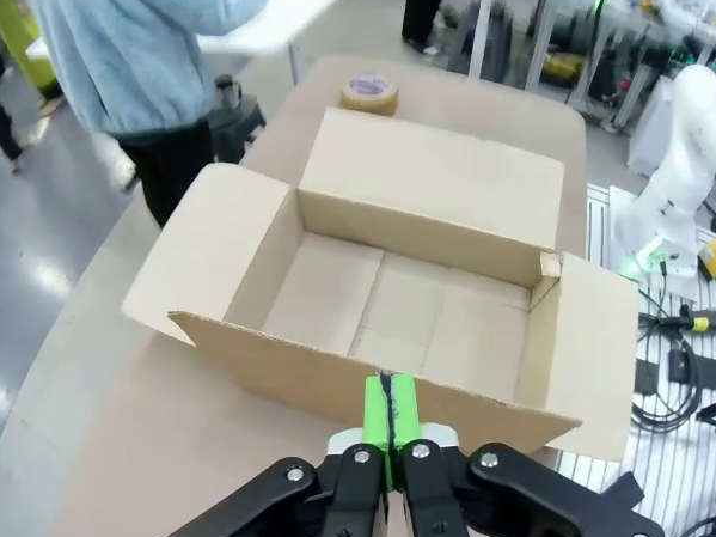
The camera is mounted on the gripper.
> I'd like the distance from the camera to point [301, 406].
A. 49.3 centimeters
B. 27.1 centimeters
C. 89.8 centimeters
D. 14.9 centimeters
A.
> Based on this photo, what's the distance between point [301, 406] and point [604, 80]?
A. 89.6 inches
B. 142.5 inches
A.
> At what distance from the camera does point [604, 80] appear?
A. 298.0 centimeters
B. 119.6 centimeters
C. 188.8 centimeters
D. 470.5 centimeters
C.
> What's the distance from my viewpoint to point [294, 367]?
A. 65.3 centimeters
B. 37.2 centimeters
B.
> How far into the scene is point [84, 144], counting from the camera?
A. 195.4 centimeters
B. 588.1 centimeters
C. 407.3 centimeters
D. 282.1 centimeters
A.
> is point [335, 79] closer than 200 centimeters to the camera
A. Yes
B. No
A.
